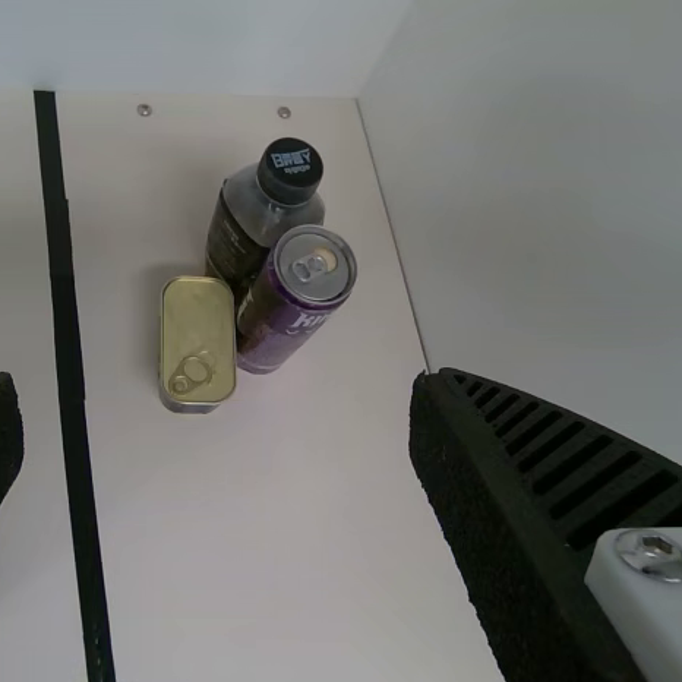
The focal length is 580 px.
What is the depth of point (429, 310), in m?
0.524
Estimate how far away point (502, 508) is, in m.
0.076
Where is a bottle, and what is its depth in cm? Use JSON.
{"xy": [267, 198], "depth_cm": 37.3}
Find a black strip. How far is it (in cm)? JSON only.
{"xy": [95, 618], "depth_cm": 39.9}
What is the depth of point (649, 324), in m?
0.326
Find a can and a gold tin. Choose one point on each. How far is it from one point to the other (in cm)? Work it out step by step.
Can: at (306, 278), depth ≈ 35.3 cm
Gold tin: at (199, 330), depth ≈ 43.5 cm
Gap in the image plane ≈ 7.9 cm
Depth gap = 43.5 - 35.3 = 8.2 cm
Straight-line distance = sqrt(gap in the image plane^2 + depth gap^2) = sqrt(7.9^2 + 8.2^2) = 11.4 cm
